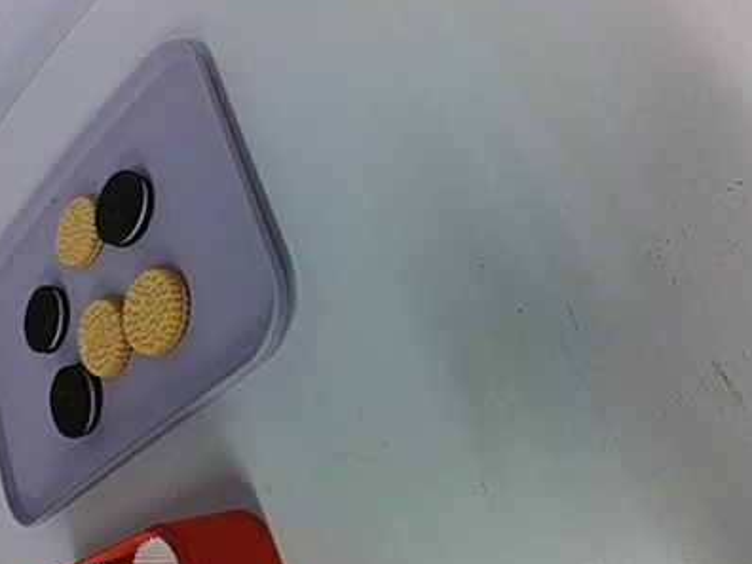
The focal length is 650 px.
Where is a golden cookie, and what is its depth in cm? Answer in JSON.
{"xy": [156, 299], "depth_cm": 33.4}
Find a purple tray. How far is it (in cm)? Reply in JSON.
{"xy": [166, 126], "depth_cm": 35.8}
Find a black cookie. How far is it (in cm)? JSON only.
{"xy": [128, 198], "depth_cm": 35.7}
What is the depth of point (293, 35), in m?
0.316
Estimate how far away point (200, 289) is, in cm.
33.2
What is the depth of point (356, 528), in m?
0.280
